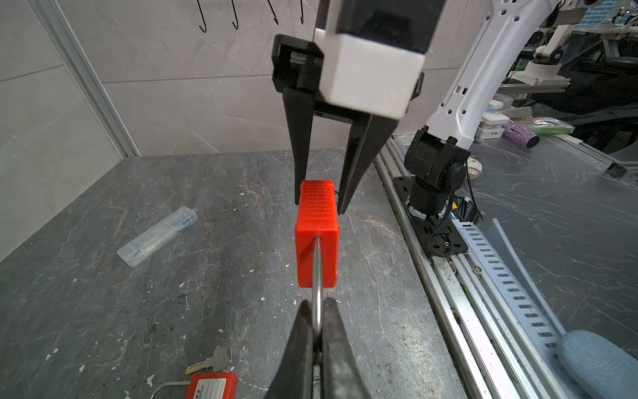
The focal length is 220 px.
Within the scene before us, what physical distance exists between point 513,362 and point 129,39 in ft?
2.966

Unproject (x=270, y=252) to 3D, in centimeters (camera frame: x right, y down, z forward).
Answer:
(-8.2, 10.2, 38.3)

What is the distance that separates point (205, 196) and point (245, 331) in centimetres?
30.8

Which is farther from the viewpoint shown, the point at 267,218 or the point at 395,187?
the point at 395,187

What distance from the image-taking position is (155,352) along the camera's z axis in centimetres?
27.6

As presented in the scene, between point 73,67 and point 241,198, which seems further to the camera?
point 73,67

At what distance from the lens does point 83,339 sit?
0.289 meters

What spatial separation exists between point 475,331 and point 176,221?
0.503m

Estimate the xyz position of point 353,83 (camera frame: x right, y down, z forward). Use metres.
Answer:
(0.012, -0.034, 0.076)

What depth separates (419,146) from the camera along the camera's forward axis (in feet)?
1.181

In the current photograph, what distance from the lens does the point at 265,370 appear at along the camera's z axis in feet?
0.850

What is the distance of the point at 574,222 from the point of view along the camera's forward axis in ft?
1.335

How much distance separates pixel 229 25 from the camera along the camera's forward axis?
1.763ft

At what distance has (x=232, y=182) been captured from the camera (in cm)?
54.1

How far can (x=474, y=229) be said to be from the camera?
404 mm

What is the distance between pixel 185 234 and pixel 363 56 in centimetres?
45.1

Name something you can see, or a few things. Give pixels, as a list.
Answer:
- clear plastic case [157, 236]

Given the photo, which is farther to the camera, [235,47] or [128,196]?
[235,47]
